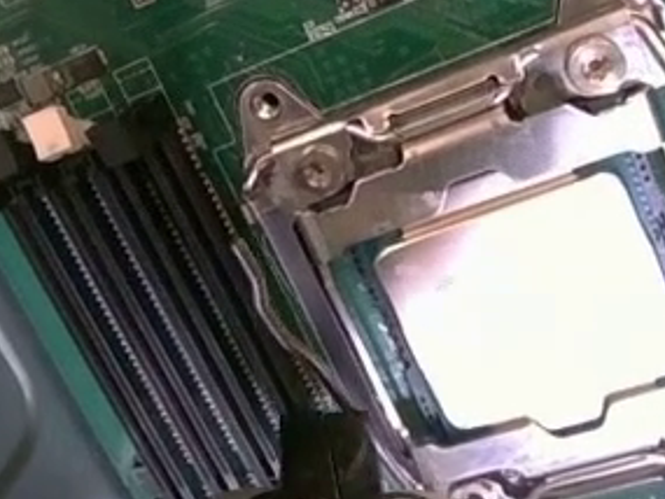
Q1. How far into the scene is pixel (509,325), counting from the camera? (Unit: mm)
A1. 160 millimetres, roughly.

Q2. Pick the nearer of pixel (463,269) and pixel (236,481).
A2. Pixel (463,269), I think.

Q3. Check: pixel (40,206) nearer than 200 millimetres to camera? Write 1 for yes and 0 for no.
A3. 1

